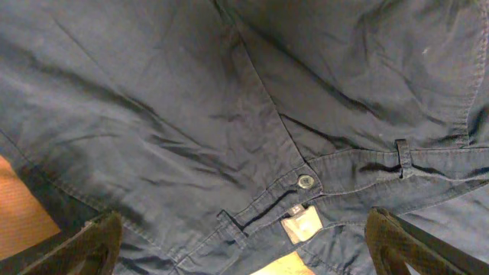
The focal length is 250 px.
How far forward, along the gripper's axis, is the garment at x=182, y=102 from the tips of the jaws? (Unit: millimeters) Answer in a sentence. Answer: Depth-wise, along the approach, the garment at x=182, y=102 lies in front of the fingers by 203 millimeters.
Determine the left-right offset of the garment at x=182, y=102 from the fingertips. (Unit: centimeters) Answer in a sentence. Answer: Seen from the wrist camera, the garment at x=182, y=102 is offset from the fingertips by 7.0 centimeters to the left.
